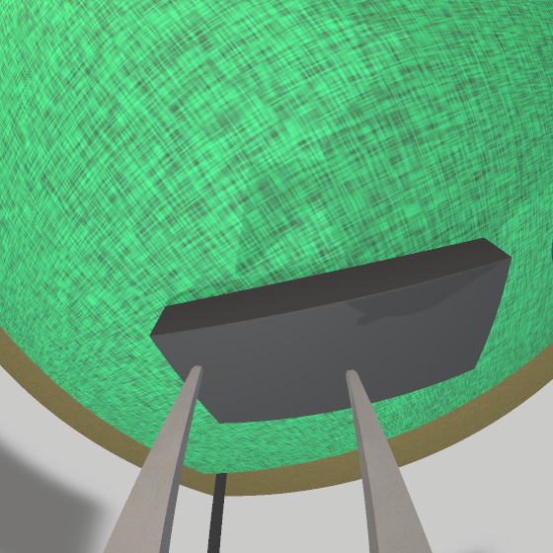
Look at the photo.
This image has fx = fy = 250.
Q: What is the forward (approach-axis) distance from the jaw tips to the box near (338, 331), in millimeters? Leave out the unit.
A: 25
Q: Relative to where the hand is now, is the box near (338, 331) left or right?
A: right
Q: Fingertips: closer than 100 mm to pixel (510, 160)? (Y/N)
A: N
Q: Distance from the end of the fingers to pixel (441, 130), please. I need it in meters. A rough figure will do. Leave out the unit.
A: 0.15
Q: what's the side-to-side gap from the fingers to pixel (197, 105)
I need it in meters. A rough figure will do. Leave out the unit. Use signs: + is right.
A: -0.04
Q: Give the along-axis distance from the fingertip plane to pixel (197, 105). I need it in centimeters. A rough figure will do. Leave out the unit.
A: 6
